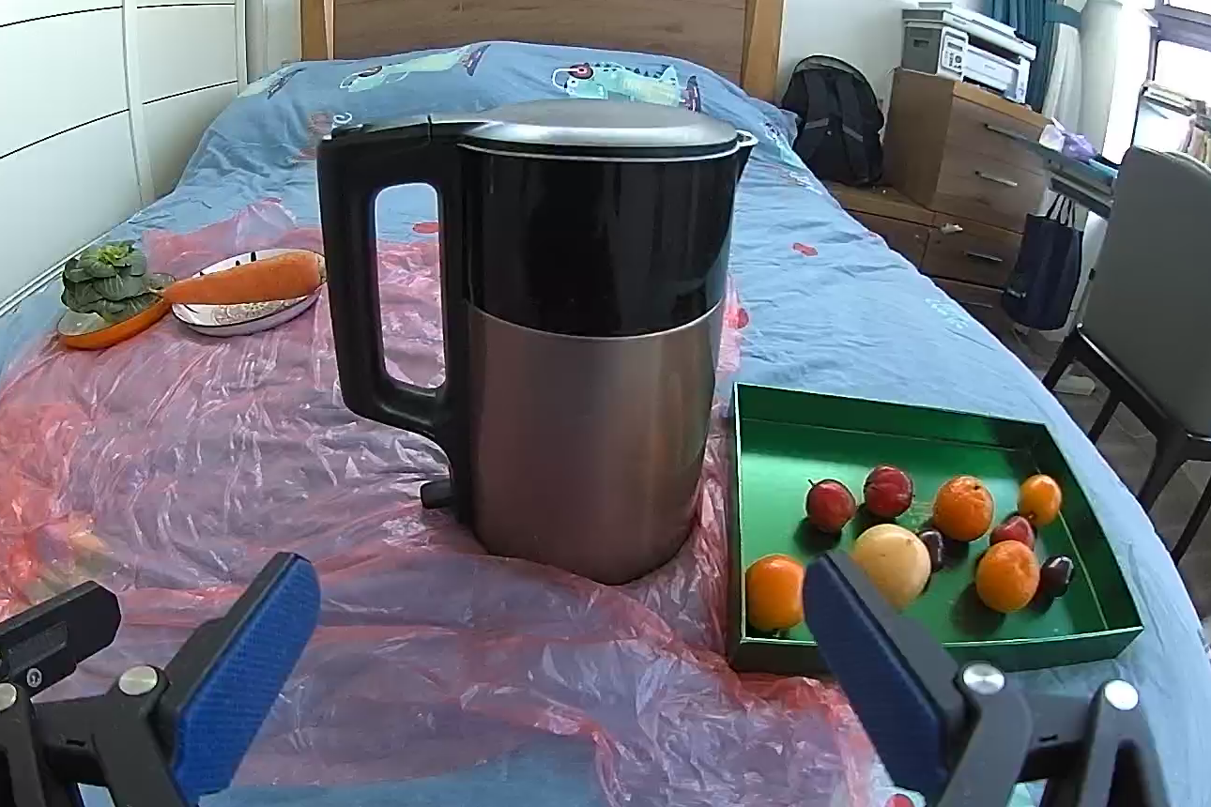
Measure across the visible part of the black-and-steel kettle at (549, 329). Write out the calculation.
Actual span ≈ 18.4 cm
Edge pixels: (329, 294), (716, 357)
Span in the image = sqrt((716 - 329)^2 + (357 - 294)^2) = 392 px
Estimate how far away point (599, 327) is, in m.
0.230
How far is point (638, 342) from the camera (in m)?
0.235
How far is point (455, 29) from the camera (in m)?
1.540
